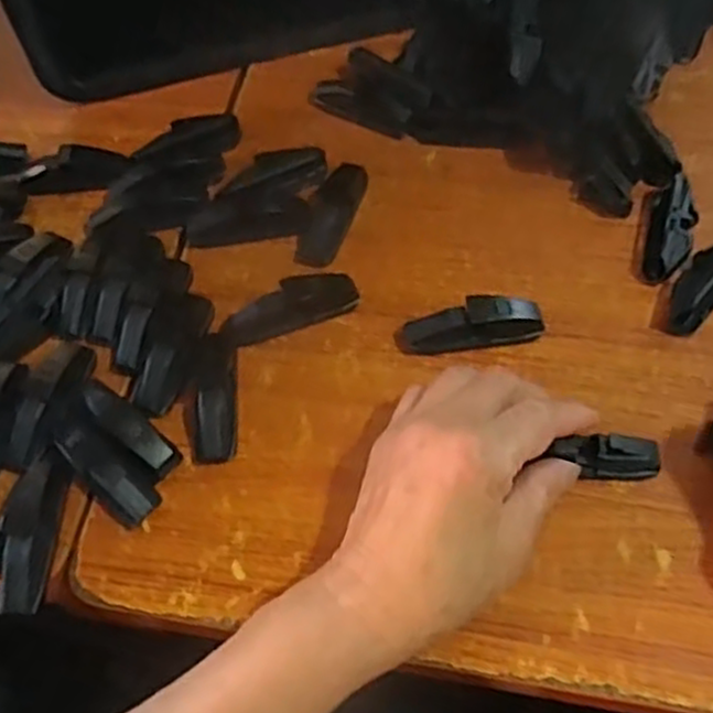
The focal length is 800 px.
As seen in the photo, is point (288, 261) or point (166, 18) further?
point (166, 18)

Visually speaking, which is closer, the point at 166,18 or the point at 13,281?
the point at 13,281

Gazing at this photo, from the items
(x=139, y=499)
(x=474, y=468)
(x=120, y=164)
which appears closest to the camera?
(x=474, y=468)

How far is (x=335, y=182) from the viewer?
1.564 ft

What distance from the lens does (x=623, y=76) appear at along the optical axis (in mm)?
506

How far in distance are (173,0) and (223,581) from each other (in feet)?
1.405

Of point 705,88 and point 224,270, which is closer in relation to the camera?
point 224,270

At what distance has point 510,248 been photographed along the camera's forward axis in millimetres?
472

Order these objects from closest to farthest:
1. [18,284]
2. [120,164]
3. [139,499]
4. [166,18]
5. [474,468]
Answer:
[474,468] → [139,499] → [18,284] → [120,164] → [166,18]

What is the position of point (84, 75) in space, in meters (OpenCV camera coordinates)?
(-0.186, -0.191, 0.537)

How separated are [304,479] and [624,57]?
339mm

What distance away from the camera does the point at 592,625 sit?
14.14 inches

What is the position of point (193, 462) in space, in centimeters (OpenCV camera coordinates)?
(-8.3, 5.4, 40.7)

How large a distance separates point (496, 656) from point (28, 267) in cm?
32.8

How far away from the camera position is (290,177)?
498 mm

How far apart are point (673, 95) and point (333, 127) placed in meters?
0.226

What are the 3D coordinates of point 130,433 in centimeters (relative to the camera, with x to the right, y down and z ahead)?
(-11.1, 3.8, 39.2)

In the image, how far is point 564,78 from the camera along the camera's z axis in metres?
0.499

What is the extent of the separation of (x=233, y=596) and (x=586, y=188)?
30.9 cm

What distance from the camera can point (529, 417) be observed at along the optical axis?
13.79 inches

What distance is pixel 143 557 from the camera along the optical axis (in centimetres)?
38.4

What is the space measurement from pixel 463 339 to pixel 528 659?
0.160 metres

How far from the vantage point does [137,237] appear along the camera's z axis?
1.553 feet
